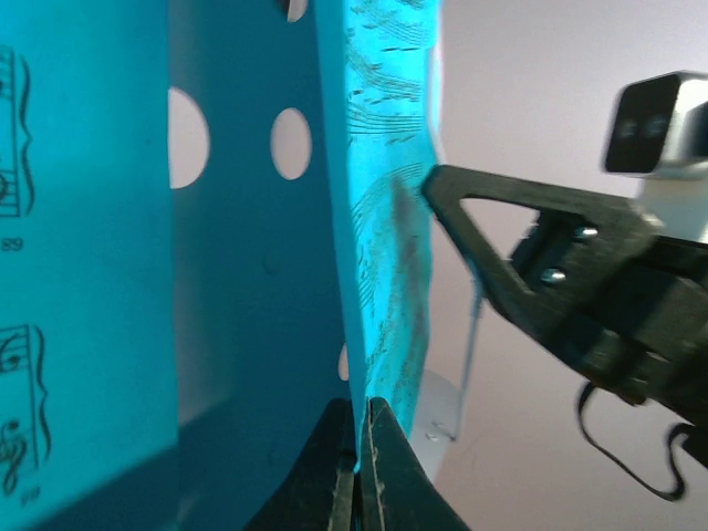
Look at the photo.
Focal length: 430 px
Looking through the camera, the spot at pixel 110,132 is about 8.8cm away.
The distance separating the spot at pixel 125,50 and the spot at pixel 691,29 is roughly 65.0cm.
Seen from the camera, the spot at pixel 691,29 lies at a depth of 50.2cm.
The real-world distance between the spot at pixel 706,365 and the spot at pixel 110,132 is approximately 22.7cm.
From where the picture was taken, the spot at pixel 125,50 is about 8.9cm away.
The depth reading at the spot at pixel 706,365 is 17.8cm.
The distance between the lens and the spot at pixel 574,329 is 16.5cm.
